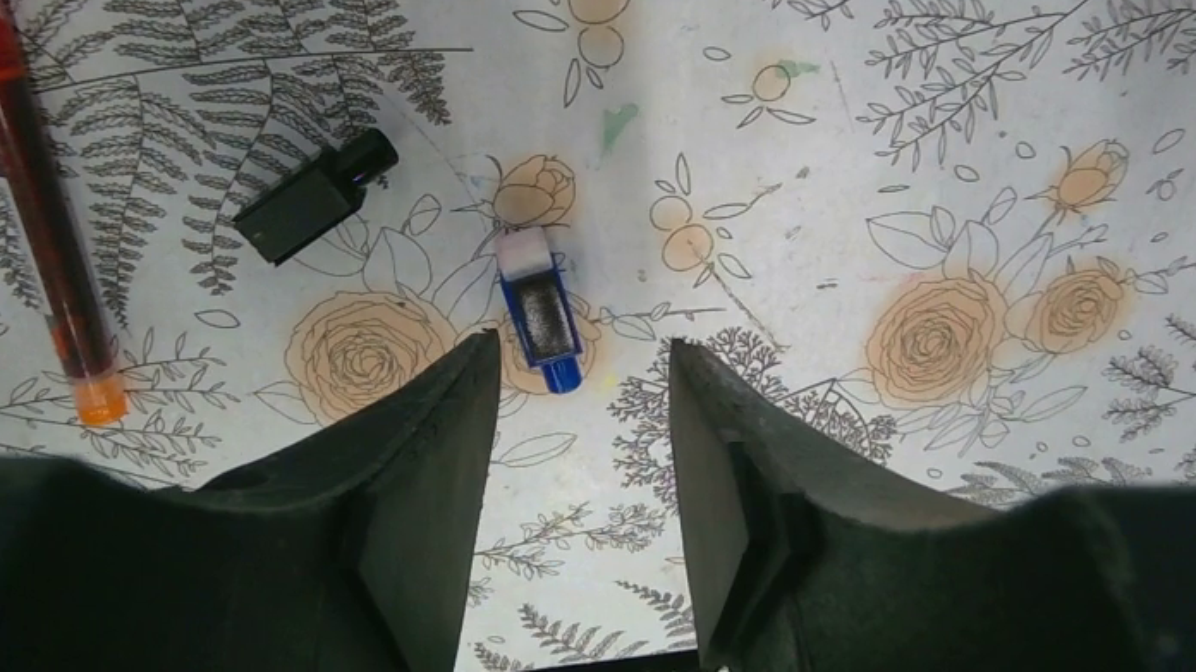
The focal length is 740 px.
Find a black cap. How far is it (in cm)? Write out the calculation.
Position in the image: (311, 196)
Endpoints: (250, 243), (391, 144)
Size in the image = sqrt((391 - 250)**2 + (243 - 144)**2) = 172 px
Real size ~ 3.4 cm
Distance from the camera = focal length * real size / size in the image = 740 * 3.4 / 172 = 14.6 cm
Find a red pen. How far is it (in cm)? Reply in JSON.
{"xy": [11, 122], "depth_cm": 13.7}
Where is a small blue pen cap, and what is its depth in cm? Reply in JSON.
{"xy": [540, 311], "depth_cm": 16.4}
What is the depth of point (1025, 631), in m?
0.033
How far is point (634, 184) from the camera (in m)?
0.168
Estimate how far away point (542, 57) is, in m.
0.154
